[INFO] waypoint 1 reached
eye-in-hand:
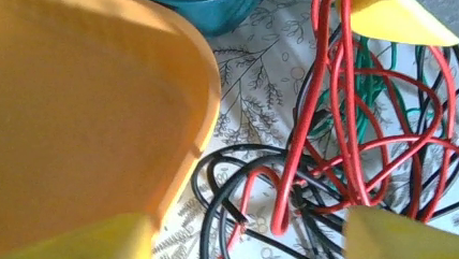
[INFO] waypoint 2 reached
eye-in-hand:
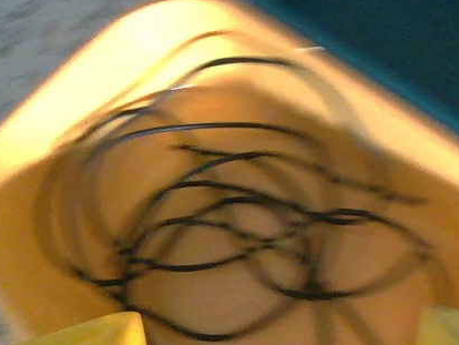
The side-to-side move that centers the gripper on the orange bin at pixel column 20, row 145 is 0.125 metres to the left.
